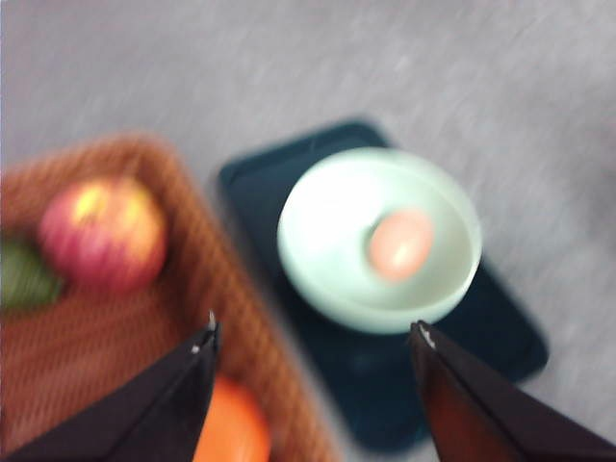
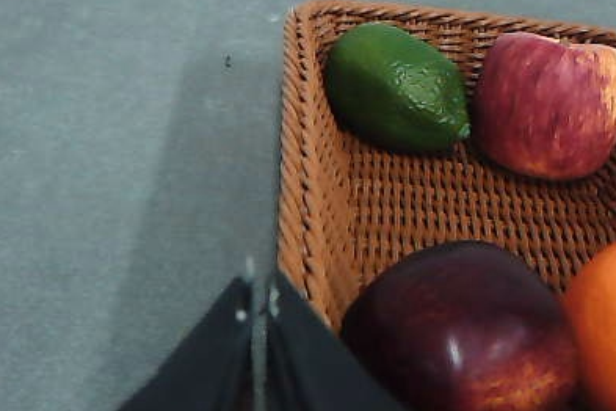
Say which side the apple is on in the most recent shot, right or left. right
